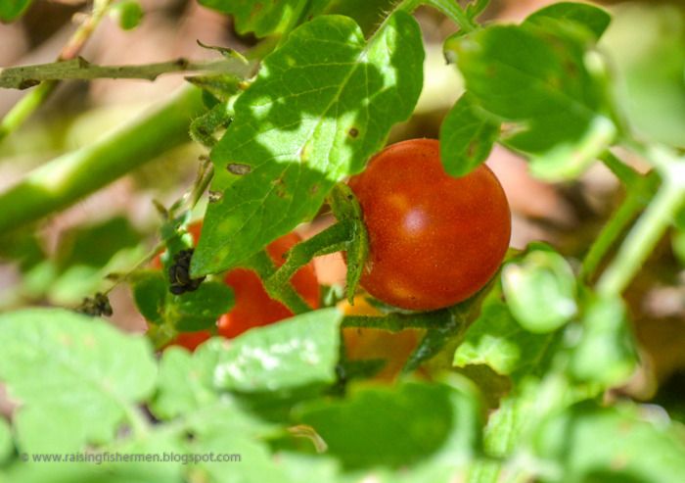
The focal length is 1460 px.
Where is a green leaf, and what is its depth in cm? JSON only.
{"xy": [307, 129], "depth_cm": 20.2}
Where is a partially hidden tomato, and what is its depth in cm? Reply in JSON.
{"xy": [429, 227], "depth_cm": 21.8}
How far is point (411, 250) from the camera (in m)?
0.219
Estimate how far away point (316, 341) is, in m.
0.158
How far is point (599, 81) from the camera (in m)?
0.163
